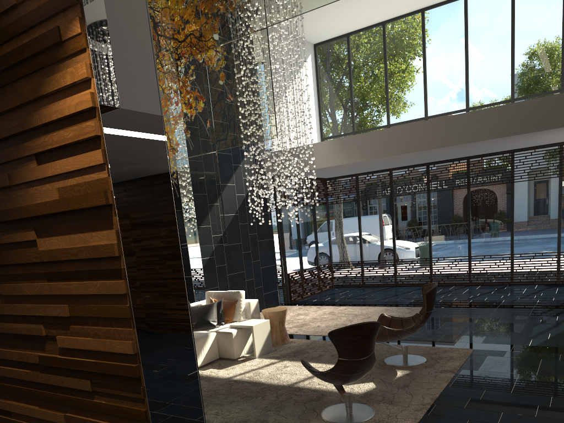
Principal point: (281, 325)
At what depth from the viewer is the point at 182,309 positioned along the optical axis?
2.03 m

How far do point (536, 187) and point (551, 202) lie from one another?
1.36 feet

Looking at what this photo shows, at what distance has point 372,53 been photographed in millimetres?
10832

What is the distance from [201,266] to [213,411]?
167 inches

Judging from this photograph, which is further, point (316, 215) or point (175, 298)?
point (316, 215)

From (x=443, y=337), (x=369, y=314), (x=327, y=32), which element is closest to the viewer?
(x=443, y=337)

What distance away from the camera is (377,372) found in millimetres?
5390

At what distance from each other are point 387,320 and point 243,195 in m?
4.73

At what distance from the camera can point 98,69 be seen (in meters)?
1.66

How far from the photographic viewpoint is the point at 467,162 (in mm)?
10209

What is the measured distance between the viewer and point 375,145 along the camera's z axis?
352 inches

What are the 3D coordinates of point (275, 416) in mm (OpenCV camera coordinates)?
(-64, 850, 4431)

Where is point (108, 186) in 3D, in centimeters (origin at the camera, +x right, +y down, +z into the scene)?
(-63, -50, 171)

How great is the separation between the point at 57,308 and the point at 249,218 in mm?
7816

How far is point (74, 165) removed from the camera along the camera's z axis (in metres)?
1.77

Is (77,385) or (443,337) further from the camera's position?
(443,337)

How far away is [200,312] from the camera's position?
6.69m

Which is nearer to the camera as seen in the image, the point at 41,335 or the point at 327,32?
the point at 41,335

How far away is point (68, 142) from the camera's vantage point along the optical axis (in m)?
1.75

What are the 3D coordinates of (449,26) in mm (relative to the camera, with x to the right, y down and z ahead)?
(3482, -6238, 9893)

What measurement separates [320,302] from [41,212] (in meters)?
8.78

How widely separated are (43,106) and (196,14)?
1.45 m

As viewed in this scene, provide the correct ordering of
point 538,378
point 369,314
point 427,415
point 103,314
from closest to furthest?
point 103,314, point 427,415, point 538,378, point 369,314
